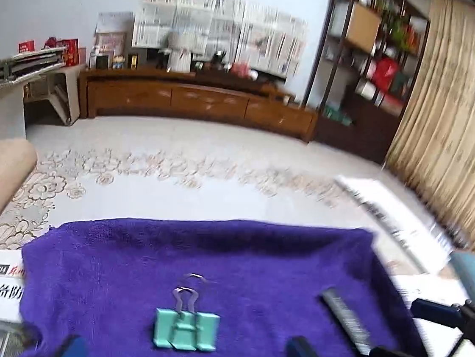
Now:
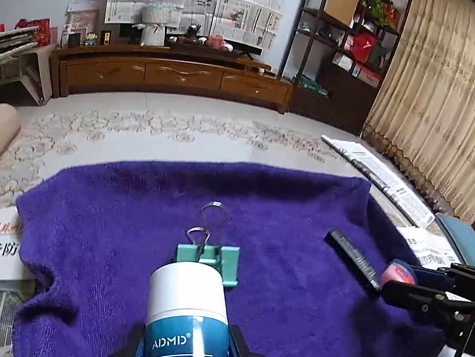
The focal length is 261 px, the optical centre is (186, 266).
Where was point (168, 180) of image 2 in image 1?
[162, 238]
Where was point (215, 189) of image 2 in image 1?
[211, 246]
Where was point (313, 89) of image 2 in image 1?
[337, 118]
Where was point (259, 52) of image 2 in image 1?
[284, 80]
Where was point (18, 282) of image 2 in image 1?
[20, 325]
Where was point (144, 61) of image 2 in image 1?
[170, 87]
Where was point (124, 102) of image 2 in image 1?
[149, 128]
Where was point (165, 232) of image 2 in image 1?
[158, 289]
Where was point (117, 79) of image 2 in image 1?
[143, 103]
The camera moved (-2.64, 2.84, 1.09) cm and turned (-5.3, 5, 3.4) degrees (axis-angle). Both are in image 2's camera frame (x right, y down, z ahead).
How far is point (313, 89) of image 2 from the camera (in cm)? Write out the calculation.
Same point in image 1: (337, 118)
Lens distortion: too large to triangulate
Depth ≈ 169.7 cm
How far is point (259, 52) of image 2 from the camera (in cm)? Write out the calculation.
Same point in image 1: (284, 80)
Lens distortion: too large to triangulate
Depth ≈ 148.4 cm
